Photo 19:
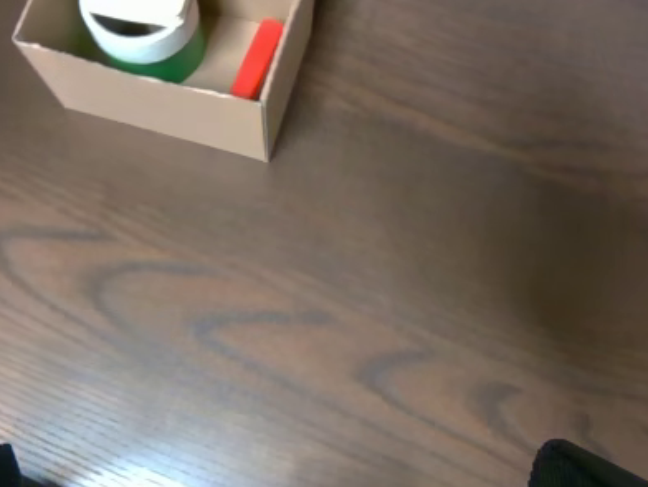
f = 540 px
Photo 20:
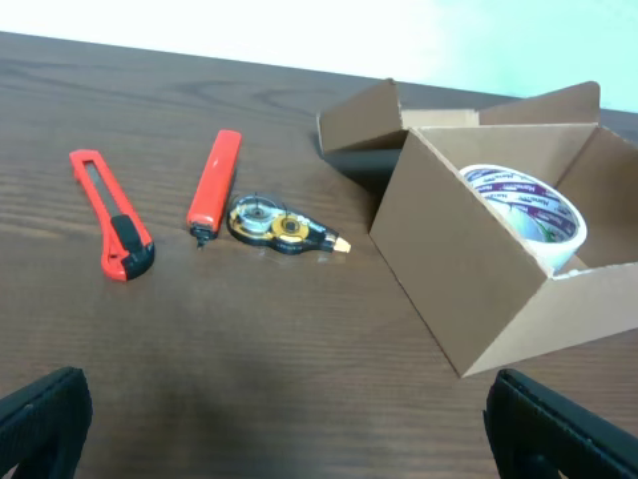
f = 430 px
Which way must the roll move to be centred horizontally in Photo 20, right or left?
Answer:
left
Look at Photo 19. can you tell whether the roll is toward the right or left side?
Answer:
left
